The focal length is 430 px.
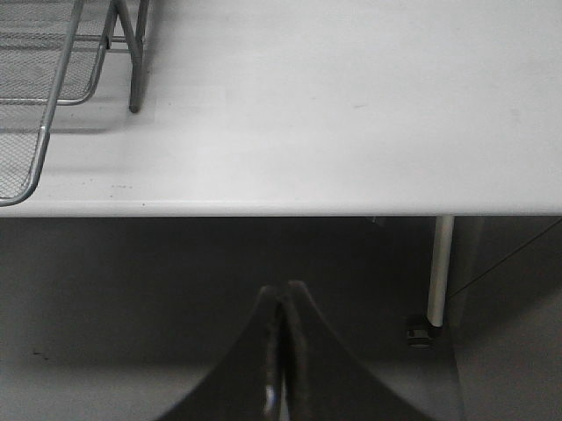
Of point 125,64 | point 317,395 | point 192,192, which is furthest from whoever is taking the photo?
point 125,64

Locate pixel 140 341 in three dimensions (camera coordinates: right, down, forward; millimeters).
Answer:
(-338, 331, 1021)

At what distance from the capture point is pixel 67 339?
1.023 meters

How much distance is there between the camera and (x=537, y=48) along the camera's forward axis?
513 mm

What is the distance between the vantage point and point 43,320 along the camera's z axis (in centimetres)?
104.3

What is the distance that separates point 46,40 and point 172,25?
0.462 ft

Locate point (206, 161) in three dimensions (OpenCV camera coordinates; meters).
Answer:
(-0.078, -0.040, 0.433)

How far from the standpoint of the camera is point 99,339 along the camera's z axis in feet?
3.354

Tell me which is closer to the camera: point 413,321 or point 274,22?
point 274,22

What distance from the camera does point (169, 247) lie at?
112.0cm

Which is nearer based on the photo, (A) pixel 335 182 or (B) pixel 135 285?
(A) pixel 335 182

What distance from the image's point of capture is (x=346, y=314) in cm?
105.6

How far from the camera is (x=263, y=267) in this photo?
110.2 cm

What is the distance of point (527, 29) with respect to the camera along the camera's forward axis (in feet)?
1.733

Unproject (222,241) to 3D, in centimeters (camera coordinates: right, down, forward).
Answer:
(-16.2, 10.6, 112.8)

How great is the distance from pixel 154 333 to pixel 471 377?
70.7cm

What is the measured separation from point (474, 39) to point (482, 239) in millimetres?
394

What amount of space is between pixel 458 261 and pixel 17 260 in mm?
1068

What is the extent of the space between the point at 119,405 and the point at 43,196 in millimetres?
729

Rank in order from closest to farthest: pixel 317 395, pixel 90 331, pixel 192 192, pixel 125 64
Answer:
pixel 317 395 < pixel 192 192 < pixel 125 64 < pixel 90 331

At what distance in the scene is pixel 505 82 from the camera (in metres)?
0.487

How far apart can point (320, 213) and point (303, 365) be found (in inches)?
13.48

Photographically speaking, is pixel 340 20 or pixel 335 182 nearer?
pixel 335 182
